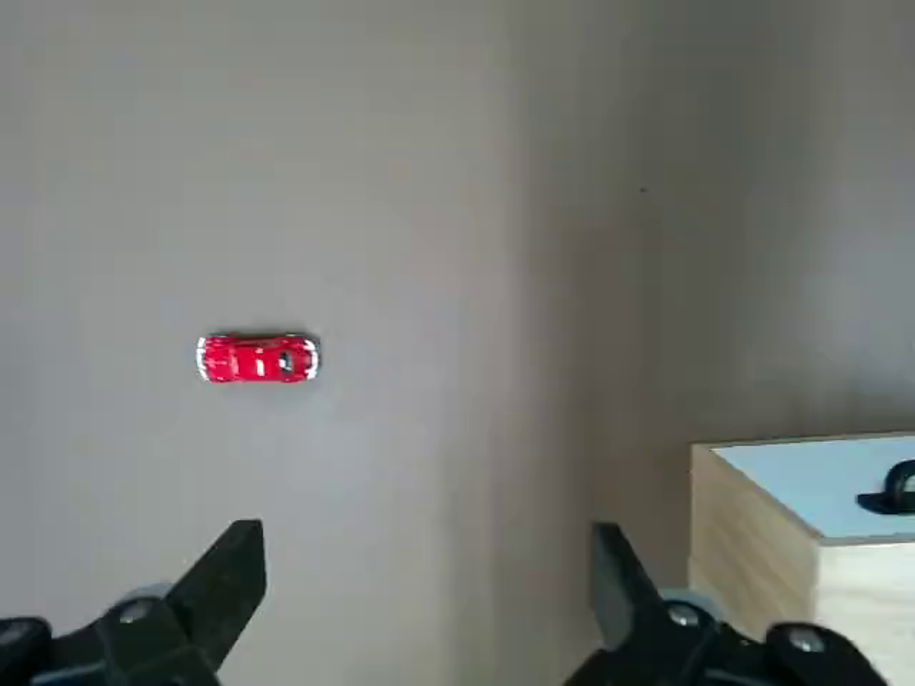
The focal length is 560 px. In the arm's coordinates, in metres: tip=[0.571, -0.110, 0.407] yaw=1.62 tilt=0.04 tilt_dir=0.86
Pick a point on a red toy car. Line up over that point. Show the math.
Red toy car: at (230, 358)
Going straight down, the gripper lands at: (448, 340)
Error right in the picture ≈ -0.211 m
Error up in the picture ≈ -0.013 m
Picture right, in the arm's axes = (cos(yaw), sin(yaw)) = (cos(1.62), sin(1.62)) = (-0.049, 0.999)
Picture up, in the arm's axes = (-sin(yaw), cos(yaw)) = (-0.999, -0.049)
Move = error right × picture right + error up × picture up = -0.211 × (-0.049, 0.999) + (-0.013) × (-0.999, -0.049) = (0.023, -0.210) m
Goal = tip + move = (0.571, -0.110) + (0.023, -0.210) = (0.594, -0.320) m
Distance to move = √(0.023² + (-0.210)²) = 0.211 m
Lined up already (within 0.02 m)? 0.211 ≥ 0.02, so no
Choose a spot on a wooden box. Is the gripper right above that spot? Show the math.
Wooden box: at (787, 546)
Going straight down, the gripper lands at: (448, 340)
Error right in the picture ≈ 0.258 m
Error up in the picture ≈ -0.138 m
Picture right, in the arm's axes = (cos(yaw), sin(yaw)) = (cos(1.62), sin(1.62)) = (-0.049, 0.999)
Picture up, in the arm's axes = (-sin(yaw), cos(yaw)) = (-0.999, -0.049)
Move = error right × picture right + error up × picture up = 0.258 × (-0.049, 0.999) + (-0.138) × (-0.999, -0.049) = (0.125, 0.265) m
Goal = tip + move = (0.571, -0.110) + (0.125, 0.265) = (0.696, 0.155) m
Distance to move = √(0.125² + 0.265²) = 0.293 m
Lined up (within 0.02 m)? 0.293 ≥ 0.02, so no
